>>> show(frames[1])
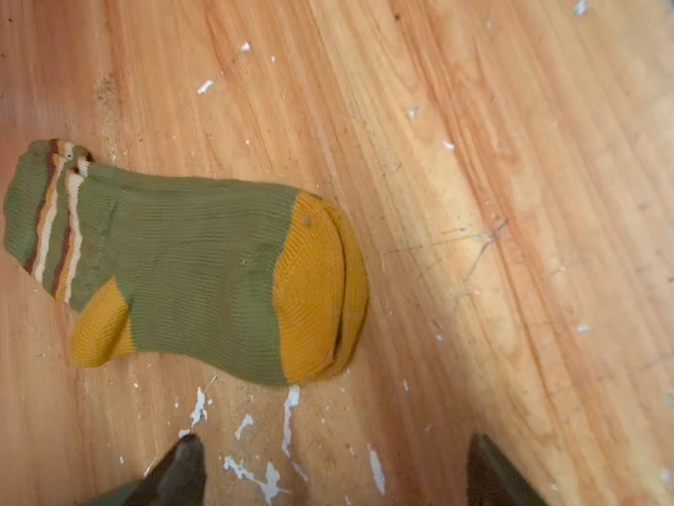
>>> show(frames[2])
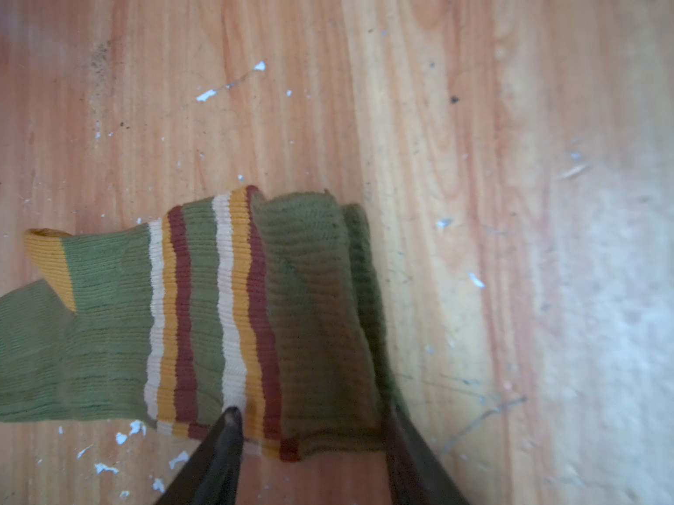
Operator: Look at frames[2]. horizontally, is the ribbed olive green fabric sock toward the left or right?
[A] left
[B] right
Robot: [A] left
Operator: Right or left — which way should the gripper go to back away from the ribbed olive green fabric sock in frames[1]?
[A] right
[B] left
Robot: [A] right
